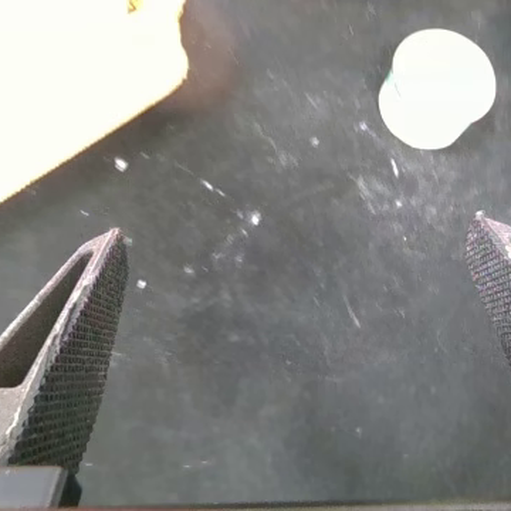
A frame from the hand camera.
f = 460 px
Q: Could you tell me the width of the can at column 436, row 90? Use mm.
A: roughly 64 mm
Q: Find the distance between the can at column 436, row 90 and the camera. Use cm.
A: roughly 27.9 cm
